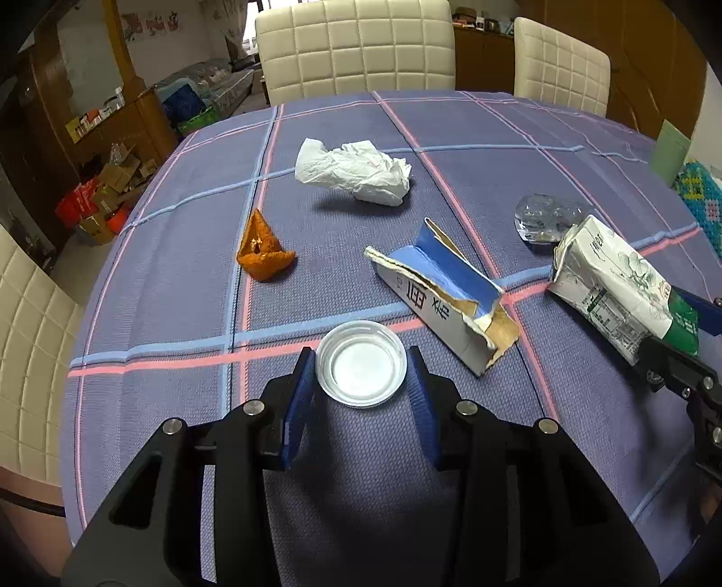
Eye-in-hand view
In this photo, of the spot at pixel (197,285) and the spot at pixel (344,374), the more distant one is the spot at pixel (197,285).
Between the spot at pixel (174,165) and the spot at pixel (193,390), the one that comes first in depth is the spot at pixel (193,390).
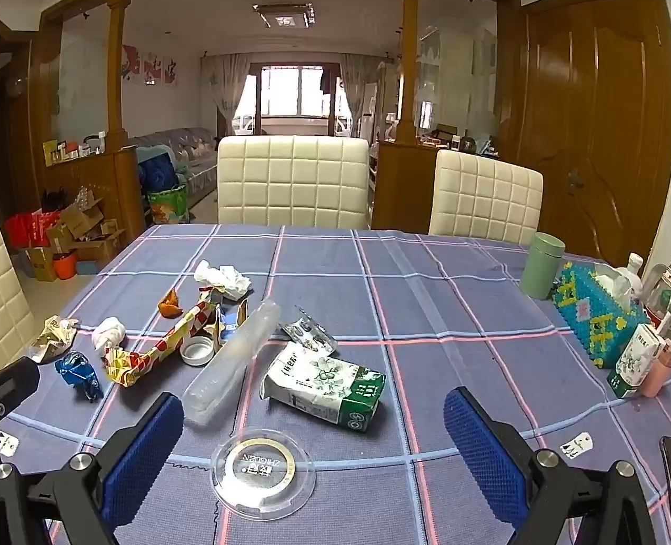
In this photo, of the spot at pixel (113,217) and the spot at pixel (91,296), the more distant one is the spot at pixel (113,217).
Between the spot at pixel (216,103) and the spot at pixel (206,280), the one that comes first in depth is the spot at pixel (206,280).
